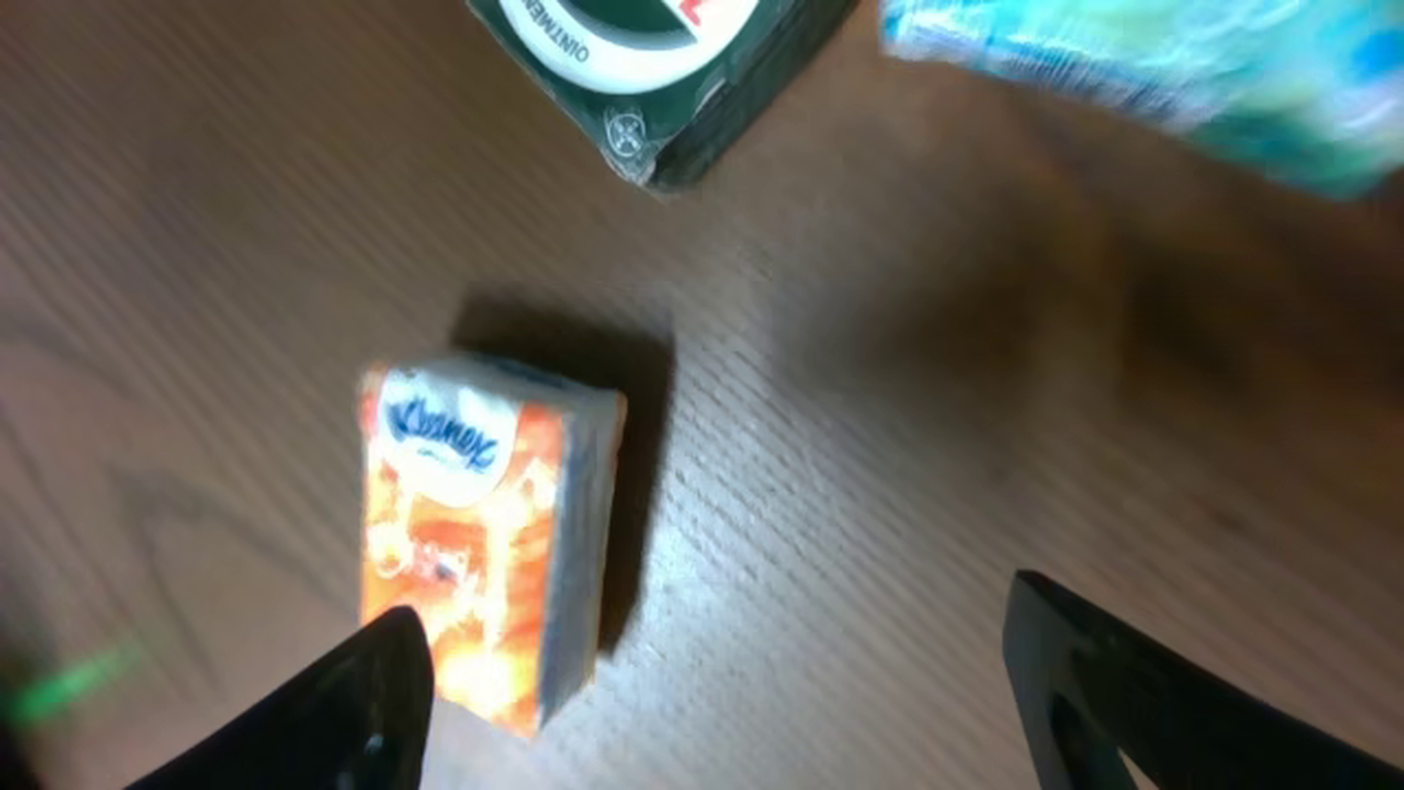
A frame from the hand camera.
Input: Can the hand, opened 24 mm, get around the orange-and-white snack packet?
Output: no
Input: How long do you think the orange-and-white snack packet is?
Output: 74 mm
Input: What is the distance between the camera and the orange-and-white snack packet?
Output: 139 mm
